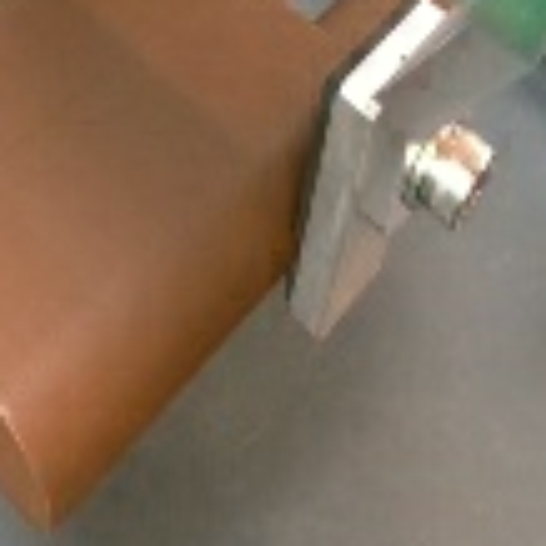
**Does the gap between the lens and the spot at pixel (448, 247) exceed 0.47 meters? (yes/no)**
No

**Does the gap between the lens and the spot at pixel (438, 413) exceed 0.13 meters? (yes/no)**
Yes

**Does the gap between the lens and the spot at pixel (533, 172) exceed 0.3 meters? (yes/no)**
No

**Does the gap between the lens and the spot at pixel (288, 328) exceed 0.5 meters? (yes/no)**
No

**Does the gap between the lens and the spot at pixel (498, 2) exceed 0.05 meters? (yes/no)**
Yes

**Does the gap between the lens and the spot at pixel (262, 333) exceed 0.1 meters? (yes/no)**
Yes

